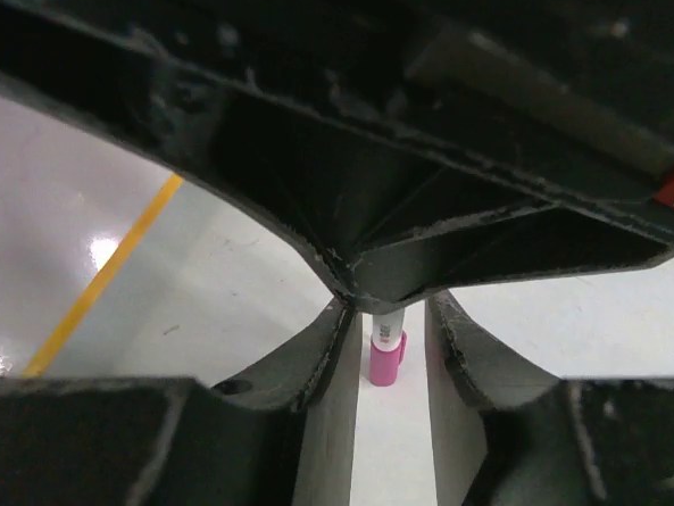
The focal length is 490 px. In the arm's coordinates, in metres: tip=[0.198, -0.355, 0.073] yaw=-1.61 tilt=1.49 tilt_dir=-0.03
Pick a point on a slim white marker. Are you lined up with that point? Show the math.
Slim white marker: at (389, 326)
Spot straight below the gripper: (399, 359)
Gap right in the picture ≈ -0.002 m
Gap up in the picture ≈ -0.007 m (measured in the arm's xy plane; from this camera angle, the point appears above the landing spot)
Picture right, in the arm's axes = (cos(yaw), sin(yaw)) = (cos(-1.61), sin(-1.61)) = (-0.039, -0.999)
Picture up, in the arm's axes = (-sin(yaw), cos(yaw)) = (0.999, -0.039)
Move = gap right × picture right + gap up × picture up = -0.002 × (-0.039, -0.999) + (-0.007) × (0.999, -0.039) = (-0.007, 0.002) m
Target = tip + move = (0.198, -0.355) + (-0.007, 0.002) = (0.191, -0.353) m
Length of the move = √((-0.007)² + 0.002²) = 0.007 m
Lined up (within 0.02 m)? 0.007 < 0.02, so yes
